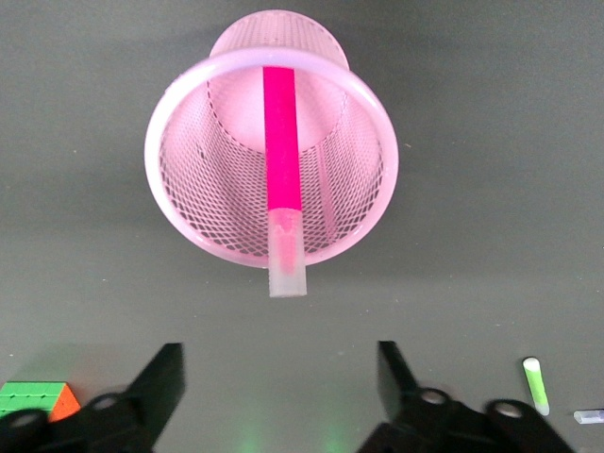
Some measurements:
how far from the pink marker are the gripper tips right now
Measure in inches.
Answer:
3
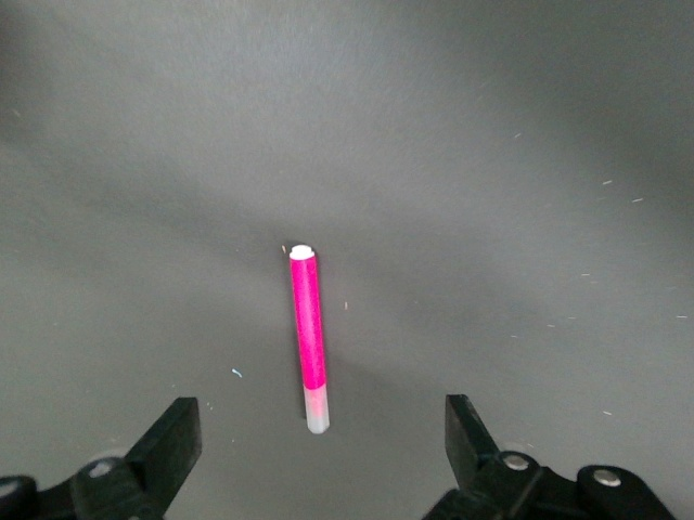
how far from the pink marker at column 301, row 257 are the gripper tips right now
Measure in inches.
Answer:
5
